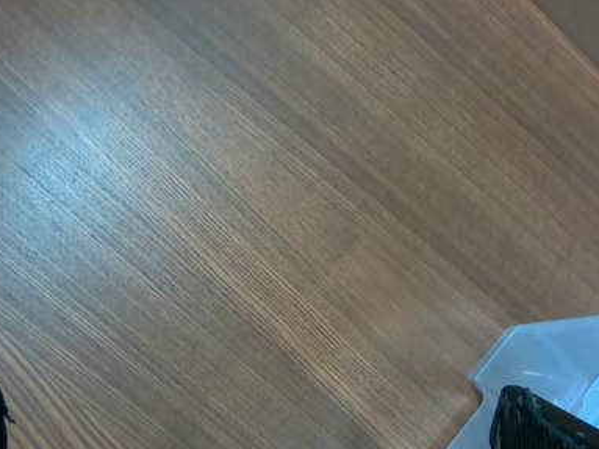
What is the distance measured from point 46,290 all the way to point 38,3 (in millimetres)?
210

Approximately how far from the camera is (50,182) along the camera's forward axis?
33.7 centimetres

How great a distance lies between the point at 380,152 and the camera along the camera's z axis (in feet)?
1.347

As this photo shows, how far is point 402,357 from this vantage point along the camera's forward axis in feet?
1.261

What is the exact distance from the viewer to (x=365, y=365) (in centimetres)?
37.5

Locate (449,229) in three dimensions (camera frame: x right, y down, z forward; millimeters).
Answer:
(118, 4, 415)

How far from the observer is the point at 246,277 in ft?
1.192

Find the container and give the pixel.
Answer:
(579, 363)

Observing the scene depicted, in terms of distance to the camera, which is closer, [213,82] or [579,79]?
[213,82]

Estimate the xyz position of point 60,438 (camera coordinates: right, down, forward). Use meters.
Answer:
(-0.154, 0.138, 0.311)

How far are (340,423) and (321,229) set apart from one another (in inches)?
5.52

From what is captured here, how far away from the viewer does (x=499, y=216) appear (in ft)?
1.408

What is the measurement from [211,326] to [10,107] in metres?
0.209

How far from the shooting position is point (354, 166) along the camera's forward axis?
40.2 centimetres

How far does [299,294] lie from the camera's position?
0.372 m

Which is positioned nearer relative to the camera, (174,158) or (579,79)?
(174,158)

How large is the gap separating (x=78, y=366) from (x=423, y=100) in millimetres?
333

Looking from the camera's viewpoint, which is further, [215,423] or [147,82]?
[147,82]
